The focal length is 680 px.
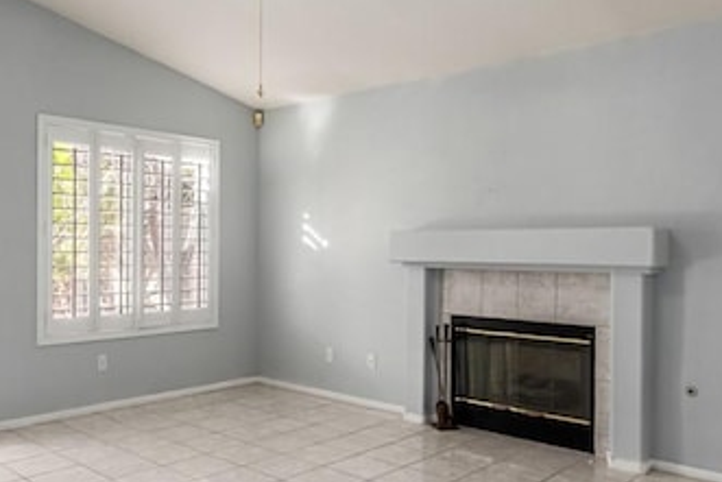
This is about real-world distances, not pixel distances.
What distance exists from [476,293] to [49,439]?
320 centimetres

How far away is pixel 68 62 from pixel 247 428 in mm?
3096

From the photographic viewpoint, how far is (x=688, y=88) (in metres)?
4.33

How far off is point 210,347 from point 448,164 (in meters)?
2.67

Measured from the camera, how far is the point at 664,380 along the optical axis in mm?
4396

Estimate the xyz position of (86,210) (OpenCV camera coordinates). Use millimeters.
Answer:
(-2152, -238, 5047)

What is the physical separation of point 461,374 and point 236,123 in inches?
120

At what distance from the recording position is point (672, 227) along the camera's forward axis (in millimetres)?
4369

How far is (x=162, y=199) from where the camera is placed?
222 inches

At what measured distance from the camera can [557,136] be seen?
189 inches

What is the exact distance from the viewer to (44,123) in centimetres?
478

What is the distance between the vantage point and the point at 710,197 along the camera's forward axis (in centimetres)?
425

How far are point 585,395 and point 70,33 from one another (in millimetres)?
4505

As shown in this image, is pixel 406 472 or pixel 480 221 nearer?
pixel 406 472

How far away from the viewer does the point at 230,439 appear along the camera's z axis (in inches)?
182

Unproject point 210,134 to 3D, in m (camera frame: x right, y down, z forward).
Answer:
(-1.39, -0.97, 6.05)

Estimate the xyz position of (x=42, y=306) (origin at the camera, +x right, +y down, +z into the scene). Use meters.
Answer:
(-2.38, 0.49, 4.76)

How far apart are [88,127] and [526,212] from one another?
3.32m

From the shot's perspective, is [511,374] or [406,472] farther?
[511,374]

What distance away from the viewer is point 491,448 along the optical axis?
4700 mm

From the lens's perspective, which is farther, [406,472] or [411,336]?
[411,336]
